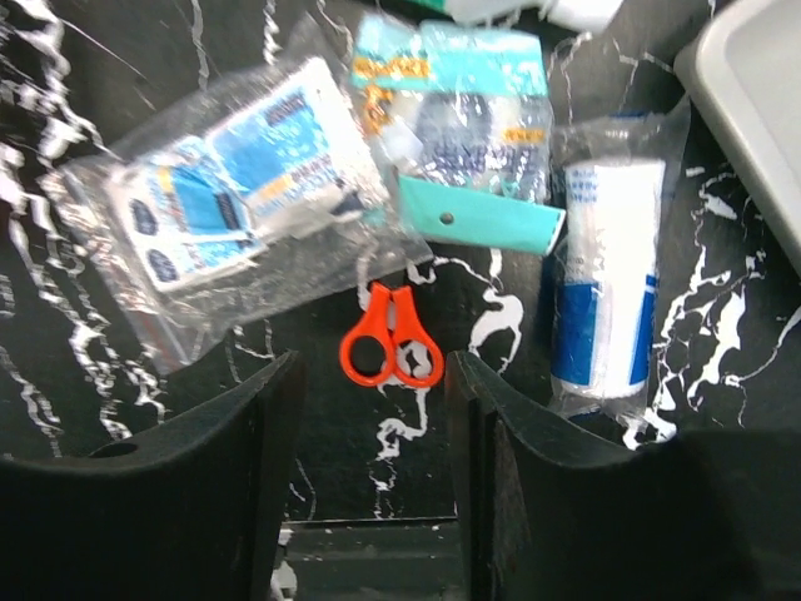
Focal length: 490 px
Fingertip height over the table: 5.2 centimetres
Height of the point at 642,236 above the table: 2.9 centimetres
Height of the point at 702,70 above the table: 3.3 centimetres
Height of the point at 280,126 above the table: 1.6 centimetres
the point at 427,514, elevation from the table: 0.0 centimetres
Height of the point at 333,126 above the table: 1.6 centimetres
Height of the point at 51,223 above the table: 0.0 centimetres
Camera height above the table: 18.6 centimetres
